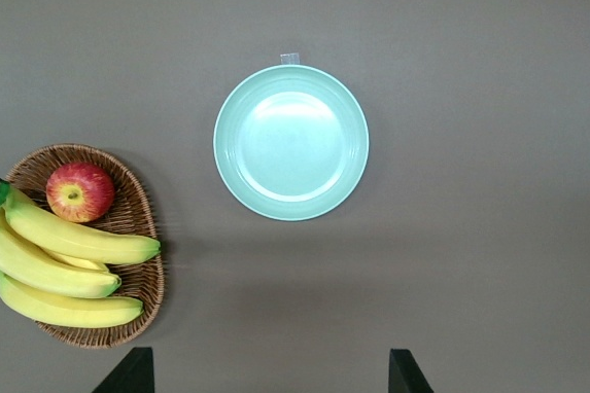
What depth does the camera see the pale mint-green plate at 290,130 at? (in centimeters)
52.3 centimeters.
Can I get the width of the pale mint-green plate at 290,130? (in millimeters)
197 millimeters.
